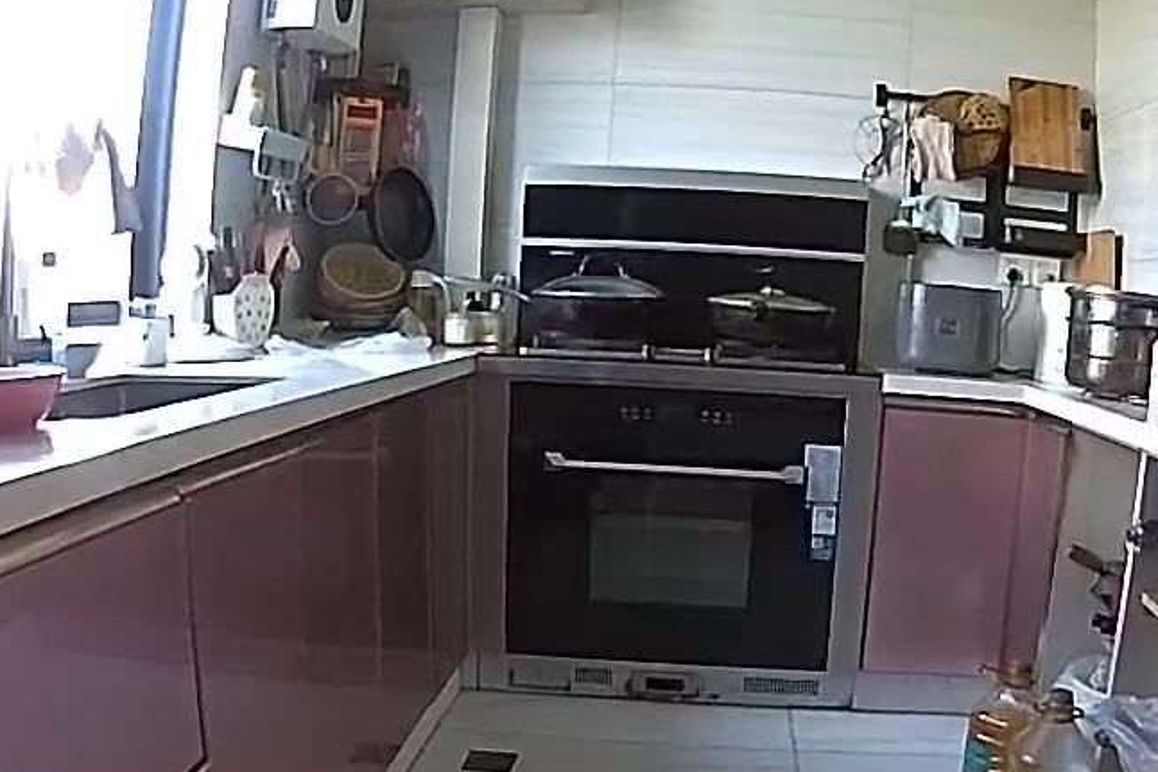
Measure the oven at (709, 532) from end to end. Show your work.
Physical span ≈ 84.8 cm
Edge pixels: (492, 518), (866, 543)
Span in pixels = √((866 − 492)² + (543 − 518)²) = 375 px
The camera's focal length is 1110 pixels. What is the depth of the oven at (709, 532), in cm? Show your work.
Depth = focal length × physical span ÷ span in pixels = 1110 × 84.8 ÷ 375 = 251.0 cm
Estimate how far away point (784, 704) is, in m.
2.584
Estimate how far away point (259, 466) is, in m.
1.272
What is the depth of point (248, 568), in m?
1.246
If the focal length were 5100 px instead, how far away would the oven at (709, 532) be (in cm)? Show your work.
Depth = focal length × physical span ÷ span in pixels = 5100 × 84.8 ÷ 375 = 1153.3 cm
